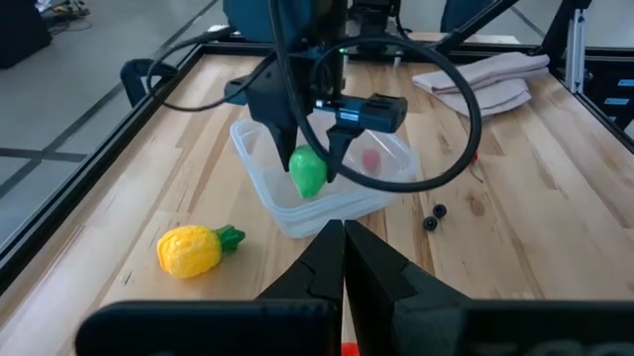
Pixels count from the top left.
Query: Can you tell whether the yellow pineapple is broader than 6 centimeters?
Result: No
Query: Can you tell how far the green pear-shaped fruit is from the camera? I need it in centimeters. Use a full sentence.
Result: The depth at the green pear-shaped fruit is 31.9 centimeters.
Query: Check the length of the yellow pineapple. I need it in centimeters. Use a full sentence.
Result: The overall length of the yellow pineapple works out to 7.1 centimeters.
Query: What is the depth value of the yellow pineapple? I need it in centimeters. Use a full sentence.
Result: The yellow pineapple appears at a camera distance of 29.0 centimeters.
